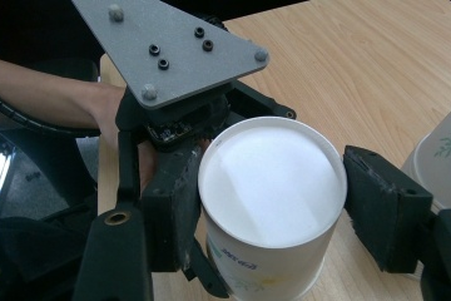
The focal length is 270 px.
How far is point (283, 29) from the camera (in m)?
0.458
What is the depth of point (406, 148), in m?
0.285
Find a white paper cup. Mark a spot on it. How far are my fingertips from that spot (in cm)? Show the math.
Where the fingertips would meet: at (268, 171), depth ≈ 11.2 cm
White paper cup: at (272, 184), depth ≈ 9.1 cm
Forward = object depth - fingertip depth = 9.1 - 11.2 = -2.1 cm
Right of the fingertips ≈ 0.0 cm
Down from the fingertips ≈ 0.3 cm
Total distance = √(forward² + right² + down²) = √((-2.1)² + 0.0² + 0.3²) = 2.1 cm
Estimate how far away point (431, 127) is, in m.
0.300
